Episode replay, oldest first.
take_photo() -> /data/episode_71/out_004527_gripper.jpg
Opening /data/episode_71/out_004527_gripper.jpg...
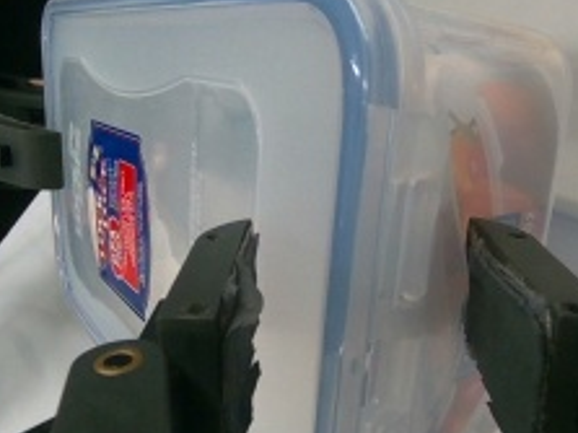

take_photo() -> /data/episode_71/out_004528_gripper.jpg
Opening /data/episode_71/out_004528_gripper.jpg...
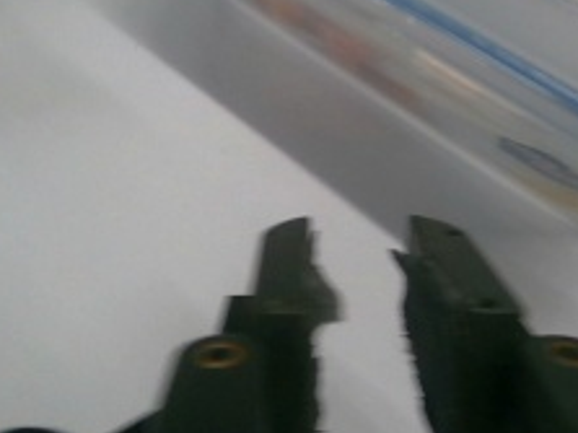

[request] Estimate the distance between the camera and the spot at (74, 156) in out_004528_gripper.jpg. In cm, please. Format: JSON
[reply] {"answer_cm": 19.4}
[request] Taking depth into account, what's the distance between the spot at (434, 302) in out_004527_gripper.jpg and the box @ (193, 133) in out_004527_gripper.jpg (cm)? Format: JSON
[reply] {"answer_cm": 7.2}
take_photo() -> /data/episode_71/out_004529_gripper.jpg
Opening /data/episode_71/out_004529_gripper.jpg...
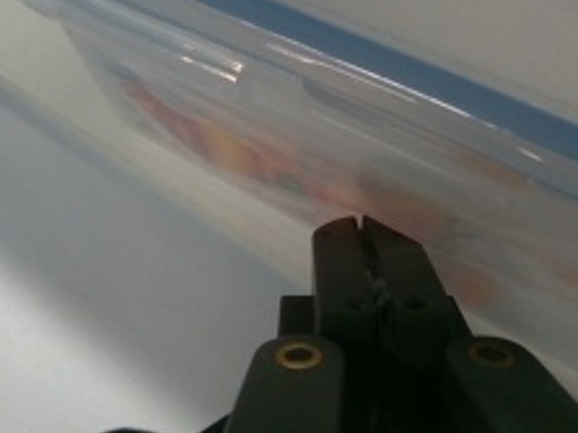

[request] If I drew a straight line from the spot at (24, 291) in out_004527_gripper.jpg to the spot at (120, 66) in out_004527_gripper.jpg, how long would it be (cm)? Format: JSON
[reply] {"answer_cm": 32.0}
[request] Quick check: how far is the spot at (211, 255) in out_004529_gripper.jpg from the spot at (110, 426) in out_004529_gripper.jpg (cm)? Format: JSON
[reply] {"answer_cm": 4.9}
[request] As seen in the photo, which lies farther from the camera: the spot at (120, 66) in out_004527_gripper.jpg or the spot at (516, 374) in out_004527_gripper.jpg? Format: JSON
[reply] {"answer": "spot at (120, 66) in out_004527_gripper.jpg"}
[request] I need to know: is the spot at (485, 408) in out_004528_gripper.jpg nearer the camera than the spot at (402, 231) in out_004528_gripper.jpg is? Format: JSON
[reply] {"answer": true}
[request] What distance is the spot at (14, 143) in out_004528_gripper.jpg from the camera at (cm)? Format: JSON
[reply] {"answer_cm": 19.8}
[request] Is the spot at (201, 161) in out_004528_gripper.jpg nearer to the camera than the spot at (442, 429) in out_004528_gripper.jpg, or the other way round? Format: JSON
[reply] {"answer": "spot at (442, 429) in out_004528_gripper.jpg"}
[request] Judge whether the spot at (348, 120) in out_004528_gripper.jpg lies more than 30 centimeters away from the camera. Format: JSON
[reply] {"answer": false}
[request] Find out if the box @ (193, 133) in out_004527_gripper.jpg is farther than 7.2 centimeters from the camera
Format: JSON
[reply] {"answer": true}
